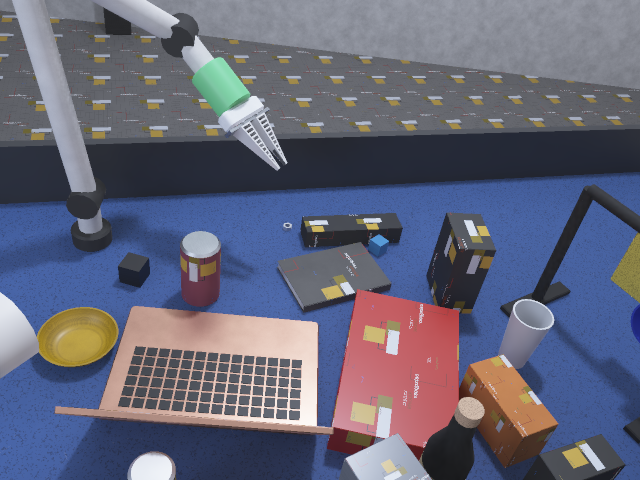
1. Under 50 cm from the camera, the laptop at [213, 373]?
No
2. What's the distance to the spot at [352, 367] from the camera position?
95.3 cm
3. Taking depth into account, what's the distance between the bowl at [77, 337] and the spot at [362, 109]?
243.6 cm
4. By how much does the camera's distance to the spot at [567, 16] exceed its distance to the book at [332, 276]?
239.7 cm
5. which one closer to camera, the cup at [525, 335] or the spot at [500, 73]?
The cup at [525, 335]
6. Tell me the distance between the camera and the bowl at [77, 337].
99.8 cm
7. Identify the one closer to the camera: the spot at [161, 63] or the spot at [191, 316].
The spot at [191, 316]
